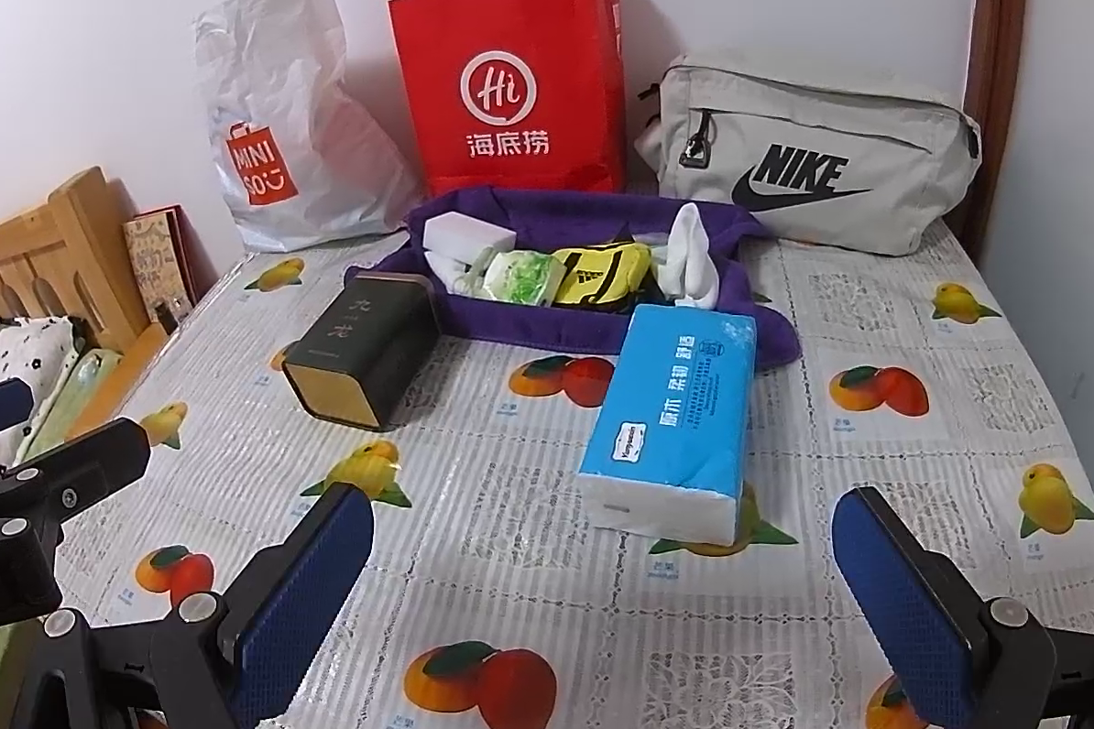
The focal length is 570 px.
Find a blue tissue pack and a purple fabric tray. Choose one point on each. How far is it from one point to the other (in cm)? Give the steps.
Blue tissue pack: at (665, 452), depth ≈ 30.3 cm
Purple fabric tray: at (548, 221), depth ≈ 62.1 cm
Difference in the image plane ≈ 21.2 cm
Depth difference = 62.1 − 30.3 = 31.8 cm
Distance = √(difference in the image plane² + depth difference²) = √(21.2² + 31.8²) = 38.2 cm
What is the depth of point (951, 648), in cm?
6.1
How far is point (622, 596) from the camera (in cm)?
29.4
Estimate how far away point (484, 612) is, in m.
0.29
